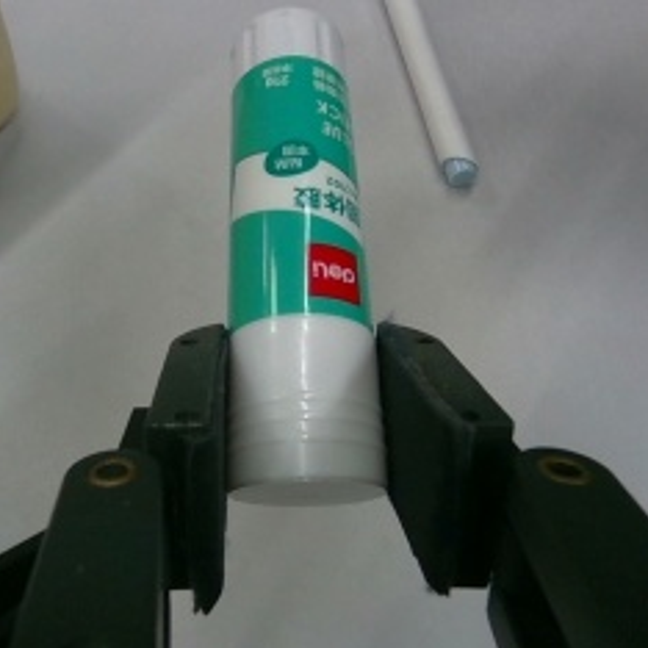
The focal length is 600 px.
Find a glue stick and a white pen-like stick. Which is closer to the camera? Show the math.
Glue stick: pixel (306, 455), depth ≈ 7.6 cm
White pen-like stick: pixel (441, 117), depth ≈ 22.7 cm
Comparison: 7.6 < 22.7
Closer to the camera: glue stick
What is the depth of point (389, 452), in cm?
8.4
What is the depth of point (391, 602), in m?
0.165
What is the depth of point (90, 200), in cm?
20.8
